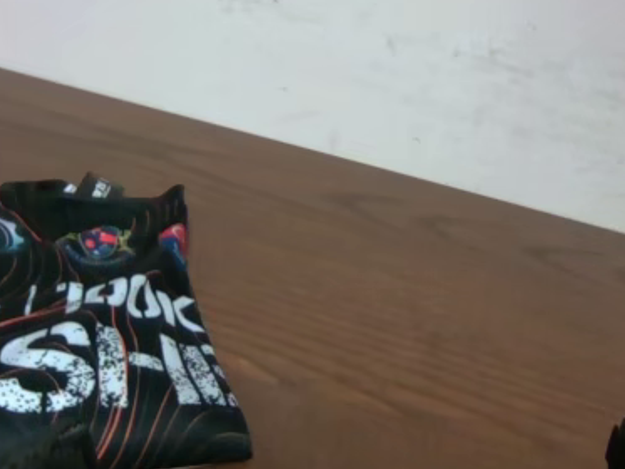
Checking: how far is the black shirt at x=17, y=352 from my camera right now? Round it. Reply in plain English.
It's 10 inches away.

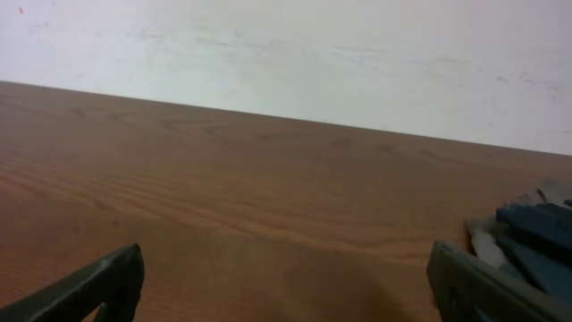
Checking: how far is the navy garment at x=536, y=233 from my camera right now? Round it. Reply in plain English.
It's 10 inches away.

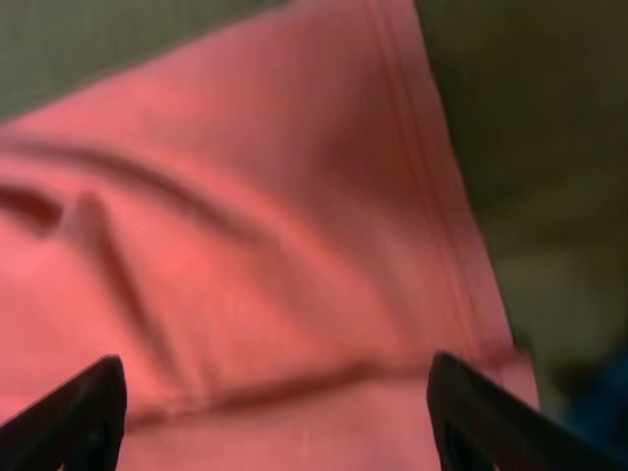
Checking: how far is the hem at x=435, y=196 from my camera right now? Round it. Reply in plain English.
It's 8 inches away.

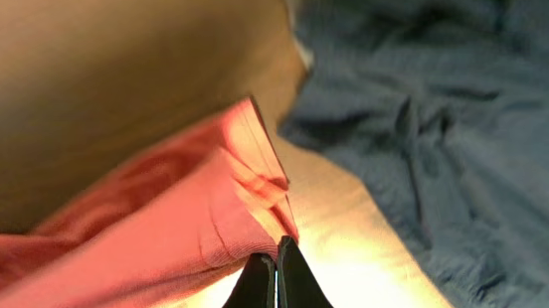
Checking: how far is the surface at x=33, y=61 from my camera right now? Round it. Reply in plain English.
It's 15 inches away.

